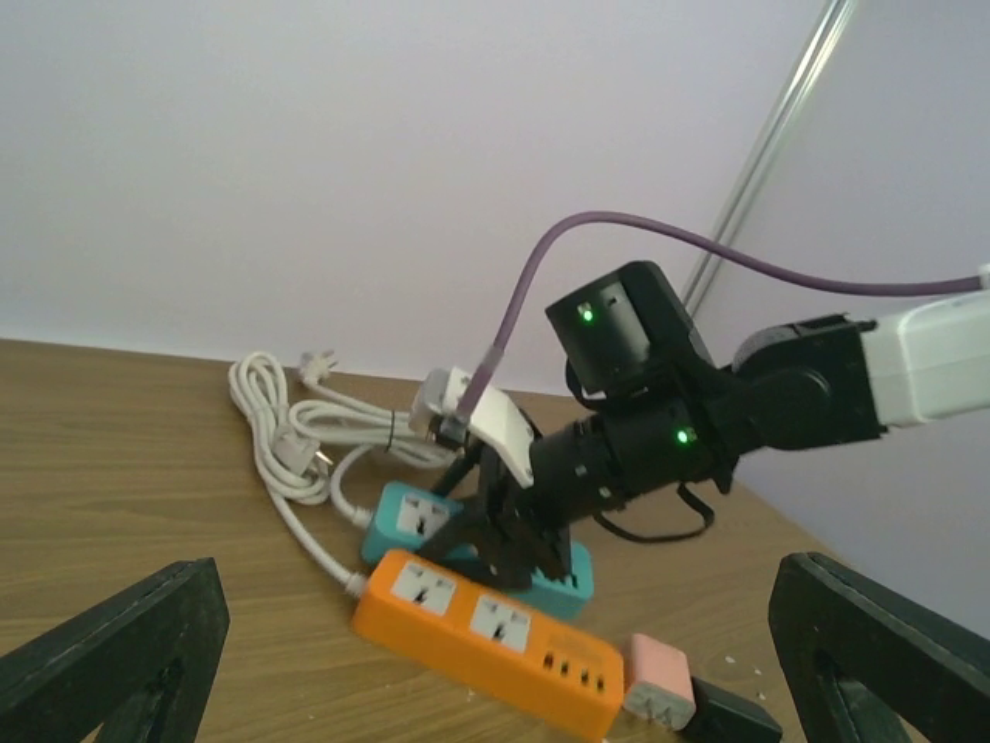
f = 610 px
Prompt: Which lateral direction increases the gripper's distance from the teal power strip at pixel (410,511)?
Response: right

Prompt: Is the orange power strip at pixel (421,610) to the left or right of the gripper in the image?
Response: left

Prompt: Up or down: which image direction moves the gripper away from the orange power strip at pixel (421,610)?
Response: up

